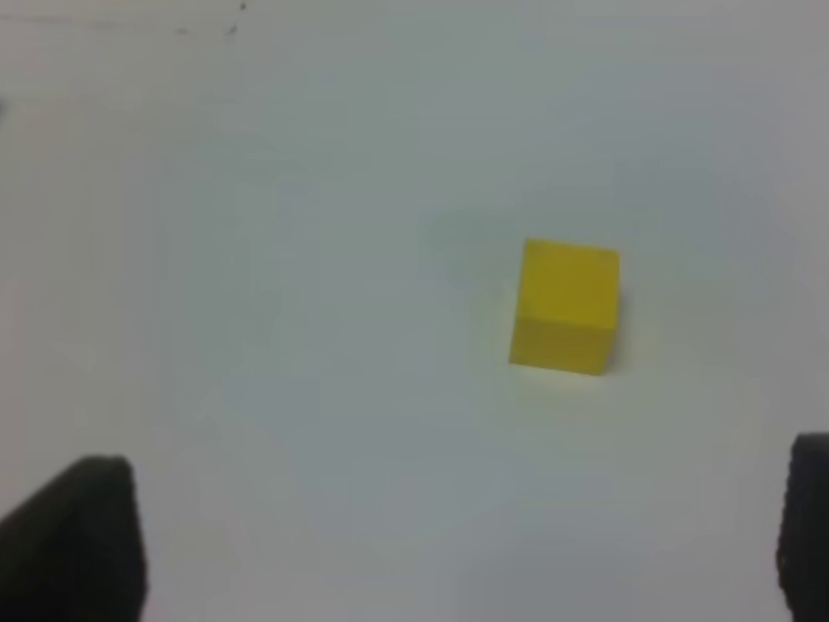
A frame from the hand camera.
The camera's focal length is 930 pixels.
To slip past the yellow cube at pixel x=568, y=304 without contact, should the gripper travel along the left or right part of the frame?
=> left
Is the yellow cube at pixel x=568, y=304 closer to the image's right edge than to its left edge?
=> yes
